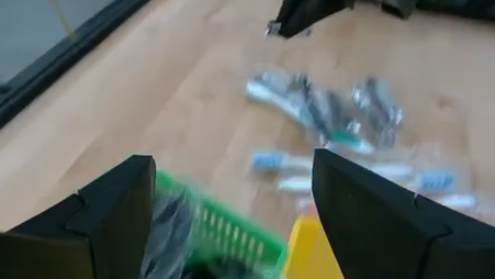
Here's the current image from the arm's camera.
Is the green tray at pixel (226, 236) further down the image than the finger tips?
Yes
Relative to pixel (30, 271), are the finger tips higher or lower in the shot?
Higher
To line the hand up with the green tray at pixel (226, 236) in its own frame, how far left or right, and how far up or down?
1.0 cm to the right, then 13.7 cm down
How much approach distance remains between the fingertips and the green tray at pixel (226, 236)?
Approximately 12.4 cm
